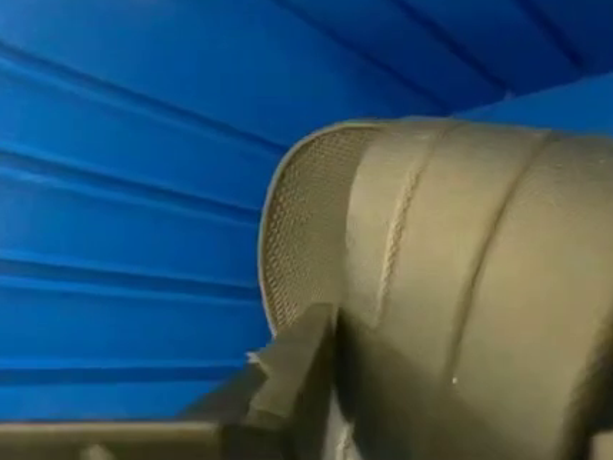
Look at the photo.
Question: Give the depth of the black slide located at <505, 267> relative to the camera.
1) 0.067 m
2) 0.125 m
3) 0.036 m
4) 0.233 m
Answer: 1)

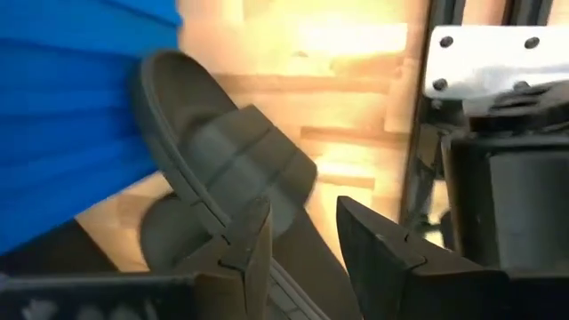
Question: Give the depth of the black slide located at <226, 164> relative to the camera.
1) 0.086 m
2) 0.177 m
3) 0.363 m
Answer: 2)

